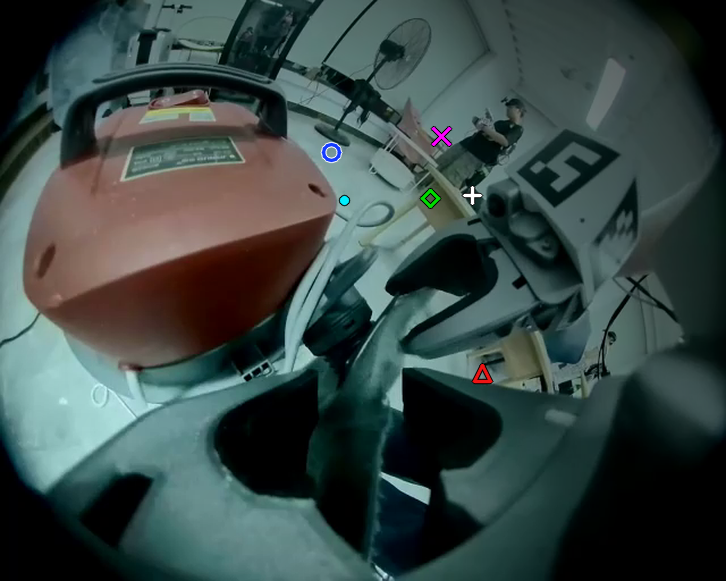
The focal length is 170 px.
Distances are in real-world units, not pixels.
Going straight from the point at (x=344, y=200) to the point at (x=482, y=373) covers 1.48 m.
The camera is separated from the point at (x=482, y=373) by 0.98 m.
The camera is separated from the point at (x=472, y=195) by 2.81 m.
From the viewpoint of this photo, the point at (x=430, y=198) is 0.55 m away.
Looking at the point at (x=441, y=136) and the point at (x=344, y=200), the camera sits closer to the point at (x=344, y=200).
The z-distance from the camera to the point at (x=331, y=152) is 1.22 m.
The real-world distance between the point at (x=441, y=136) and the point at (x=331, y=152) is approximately 2.52 m.
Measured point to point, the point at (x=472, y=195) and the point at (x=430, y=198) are 3.32 m apart.
